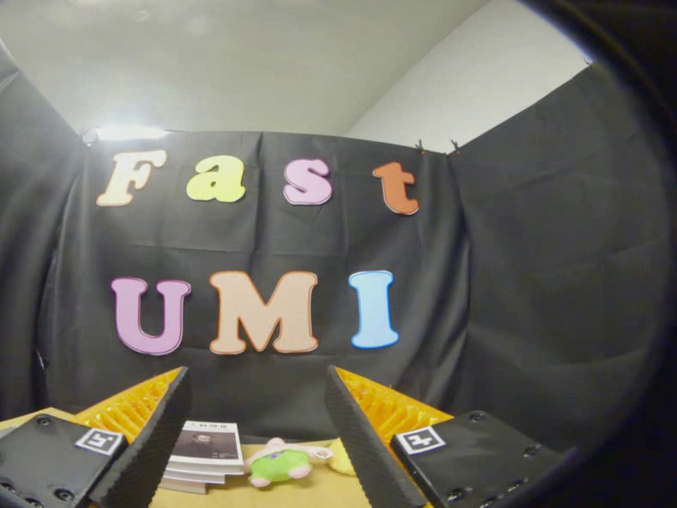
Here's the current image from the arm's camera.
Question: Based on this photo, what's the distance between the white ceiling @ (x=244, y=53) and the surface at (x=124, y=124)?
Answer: roughly 96.5 cm

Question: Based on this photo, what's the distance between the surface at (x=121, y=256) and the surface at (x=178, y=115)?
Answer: roughly 139.8 cm

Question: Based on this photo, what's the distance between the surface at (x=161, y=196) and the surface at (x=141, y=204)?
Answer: roughly 9.2 cm

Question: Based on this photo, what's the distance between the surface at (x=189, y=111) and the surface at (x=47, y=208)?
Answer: roughly 131.9 cm

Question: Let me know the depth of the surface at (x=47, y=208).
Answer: roughly 62.9 cm

